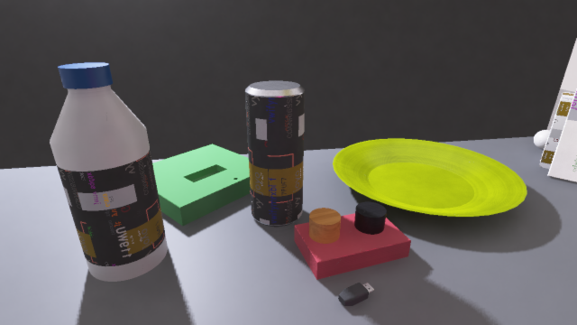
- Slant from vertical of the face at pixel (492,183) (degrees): 64°
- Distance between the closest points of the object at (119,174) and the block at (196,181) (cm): 2.4 centimeters
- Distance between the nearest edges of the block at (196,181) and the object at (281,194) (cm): 2.9 centimeters
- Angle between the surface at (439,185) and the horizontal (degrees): 0°
